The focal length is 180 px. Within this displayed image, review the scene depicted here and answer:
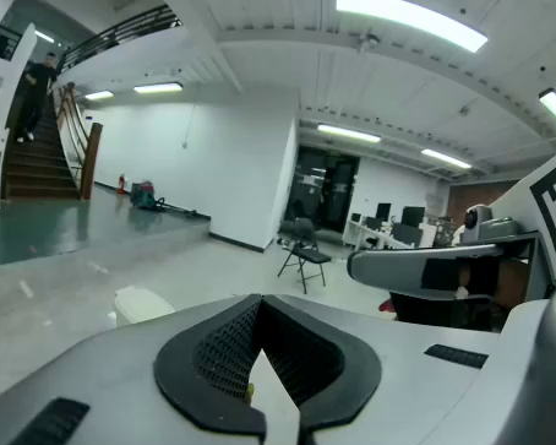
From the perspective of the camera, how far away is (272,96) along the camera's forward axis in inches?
109.16

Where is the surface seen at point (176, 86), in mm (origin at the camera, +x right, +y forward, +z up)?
(-1655, 2332, 2273)

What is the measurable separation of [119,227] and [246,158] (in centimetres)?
214.3

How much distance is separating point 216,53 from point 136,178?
3.011m

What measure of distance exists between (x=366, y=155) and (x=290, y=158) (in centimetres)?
229.3

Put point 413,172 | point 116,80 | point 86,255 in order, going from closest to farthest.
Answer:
point 86,255
point 116,80
point 413,172

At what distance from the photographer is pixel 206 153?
3.003 meters

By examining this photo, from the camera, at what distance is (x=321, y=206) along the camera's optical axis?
527.4 cm

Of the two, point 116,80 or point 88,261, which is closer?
point 88,261

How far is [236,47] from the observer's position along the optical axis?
1764 millimetres

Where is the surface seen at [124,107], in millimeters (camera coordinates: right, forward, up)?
(-3691, 3072, 2761)

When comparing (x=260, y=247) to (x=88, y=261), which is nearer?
(x=88, y=261)

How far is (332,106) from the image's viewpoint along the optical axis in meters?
3.049

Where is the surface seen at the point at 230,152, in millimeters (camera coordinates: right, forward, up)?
(-798, 2957, 1200)

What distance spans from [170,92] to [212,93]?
3.452 feet

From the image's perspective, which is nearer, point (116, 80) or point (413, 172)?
point (116, 80)

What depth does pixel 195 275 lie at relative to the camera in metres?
1.786

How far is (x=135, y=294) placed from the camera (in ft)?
2.310

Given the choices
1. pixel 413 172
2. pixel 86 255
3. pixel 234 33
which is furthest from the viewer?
pixel 413 172

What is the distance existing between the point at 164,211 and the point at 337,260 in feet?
11.039

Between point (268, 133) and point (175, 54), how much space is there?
1914 millimetres

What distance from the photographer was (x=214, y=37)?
1416 mm

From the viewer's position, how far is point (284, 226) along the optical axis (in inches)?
202.27
